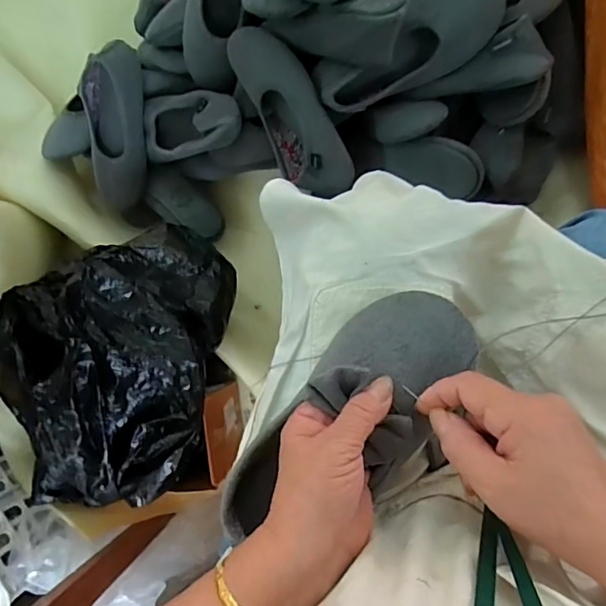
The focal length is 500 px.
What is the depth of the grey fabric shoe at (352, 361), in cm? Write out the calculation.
Edge pixels: (429, 292), (239, 541)
Actual size across the view ≈ 21.7 cm
Apparent size = √((429 − 239)² + (541 − 292)²) = 313 px
Depth = focal length × actual size / apparent size = 500 × 21.7 / 313 = 34.7 cm
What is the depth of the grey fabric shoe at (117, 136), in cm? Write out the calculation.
Edge pixels: (109, 42), (120, 213)
Actual size across the view ≈ 26.7 cm
Apparent size = √((120 − 109)² + (213 − 42)²) = 171 px
Depth = focal length × actual size / apparent size = 500 × 26.7 / 171 = 78.1 cm
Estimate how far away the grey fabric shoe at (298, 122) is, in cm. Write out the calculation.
Edge pixels: (245, 26), (332, 196)
Actual size across the view ≈ 25.4 cm
Apparent size = √((332 − 245)² + (196 − 26)²) = 191 px
Depth = focal length × actual size / apparent size = 500 × 25.4 / 191 = 66.5 cm
